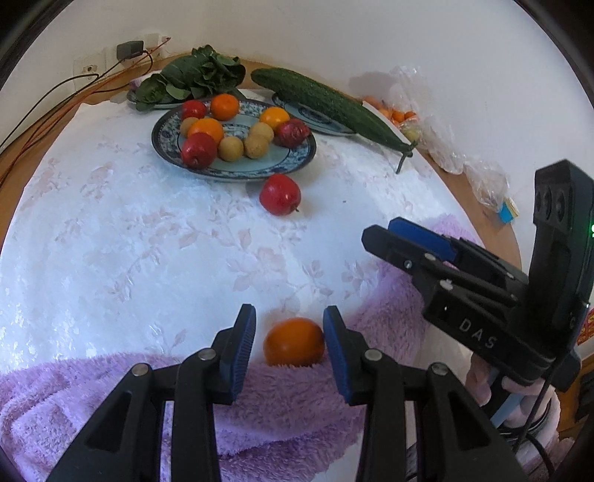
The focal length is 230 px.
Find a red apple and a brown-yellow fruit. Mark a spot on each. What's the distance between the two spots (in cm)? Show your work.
Red apple: at (281, 193), depth ≈ 16.4 cm
Brown-yellow fruit: at (232, 146), depth ≈ 18.3 cm
Offset across the image ≈ 6.8 cm
Depth offset = 18.3 - 16.4 = 1.9 cm
Distance = sqrt(offset across the image^2 + depth offset^2) = sqrt(6.8^2 + 1.9^2) = 7.1 cm
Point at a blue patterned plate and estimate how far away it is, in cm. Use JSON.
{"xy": [318, 122], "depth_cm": 29.6}
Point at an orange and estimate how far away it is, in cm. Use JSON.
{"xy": [223, 106], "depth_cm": 21.4}
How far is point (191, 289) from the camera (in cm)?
13.4
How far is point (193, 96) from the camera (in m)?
0.22
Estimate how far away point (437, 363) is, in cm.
6.3
